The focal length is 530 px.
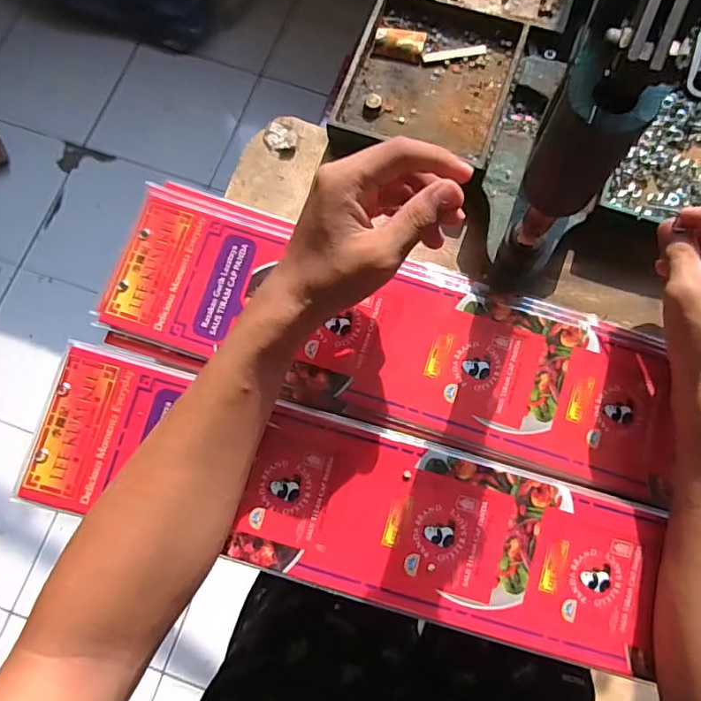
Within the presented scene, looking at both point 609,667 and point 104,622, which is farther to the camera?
point 609,667

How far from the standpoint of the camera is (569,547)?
0.354 m

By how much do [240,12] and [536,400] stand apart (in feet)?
4.717

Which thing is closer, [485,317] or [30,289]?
[485,317]

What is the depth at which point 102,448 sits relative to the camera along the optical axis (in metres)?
0.378

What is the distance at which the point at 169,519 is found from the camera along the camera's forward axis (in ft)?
0.995

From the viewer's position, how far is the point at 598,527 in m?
0.355

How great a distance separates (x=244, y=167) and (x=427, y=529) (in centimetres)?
32.8

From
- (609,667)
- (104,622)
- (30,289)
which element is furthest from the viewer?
(30,289)

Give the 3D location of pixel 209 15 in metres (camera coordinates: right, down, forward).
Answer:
(-0.367, -0.884, 1.407)

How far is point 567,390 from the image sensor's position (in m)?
0.386

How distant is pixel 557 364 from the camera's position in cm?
38.9

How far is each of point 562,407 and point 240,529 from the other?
0.813 feet

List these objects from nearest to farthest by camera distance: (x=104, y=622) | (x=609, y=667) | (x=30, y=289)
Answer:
(x=104, y=622)
(x=609, y=667)
(x=30, y=289)

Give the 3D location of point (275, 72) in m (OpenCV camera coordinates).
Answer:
(-0.190, -0.728, 1.385)

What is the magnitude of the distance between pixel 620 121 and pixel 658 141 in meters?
0.248

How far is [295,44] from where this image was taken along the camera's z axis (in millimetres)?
1373

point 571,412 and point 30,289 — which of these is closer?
point 571,412

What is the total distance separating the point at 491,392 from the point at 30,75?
1608mm

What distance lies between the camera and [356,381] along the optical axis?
399 millimetres

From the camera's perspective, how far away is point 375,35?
450mm

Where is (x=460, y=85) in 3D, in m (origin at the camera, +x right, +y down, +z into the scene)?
(0.096, -0.226, 0.442)

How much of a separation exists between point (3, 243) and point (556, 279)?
1.379m
